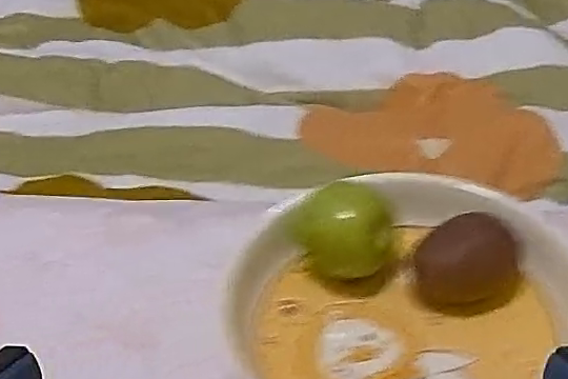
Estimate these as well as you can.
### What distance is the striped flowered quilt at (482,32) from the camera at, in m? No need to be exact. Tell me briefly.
In camera coordinates, the striped flowered quilt at (482,32) has a depth of 0.95m.

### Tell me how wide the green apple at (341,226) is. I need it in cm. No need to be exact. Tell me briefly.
The span of the green apple at (341,226) from edge to edge is 5cm.

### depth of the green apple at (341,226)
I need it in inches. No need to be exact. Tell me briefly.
The depth of the green apple at (341,226) is 16in.

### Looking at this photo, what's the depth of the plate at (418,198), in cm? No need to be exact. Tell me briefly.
Relative to the camera, the plate at (418,198) sits at a depth of 46cm.

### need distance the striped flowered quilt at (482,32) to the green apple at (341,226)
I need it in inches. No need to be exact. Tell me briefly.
From the striped flowered quilt at (482,32) to the green apple at (341,226) it is 24in.

